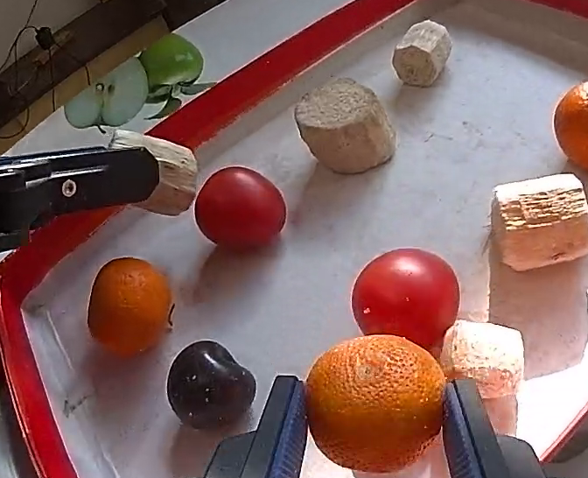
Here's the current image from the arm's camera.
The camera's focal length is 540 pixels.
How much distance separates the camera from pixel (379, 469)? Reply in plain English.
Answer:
Close to 11.7 centimetres.
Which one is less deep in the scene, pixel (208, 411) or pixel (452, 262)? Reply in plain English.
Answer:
Should be pixel (208, 411).
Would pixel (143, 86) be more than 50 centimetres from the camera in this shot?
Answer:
No.
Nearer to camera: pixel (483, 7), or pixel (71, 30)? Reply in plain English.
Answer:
It's pixel (483, 7).
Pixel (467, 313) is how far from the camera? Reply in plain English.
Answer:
16.6 centimetres or so.
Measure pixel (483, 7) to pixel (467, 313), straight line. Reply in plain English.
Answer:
The distance is about 19.9 centimetres.
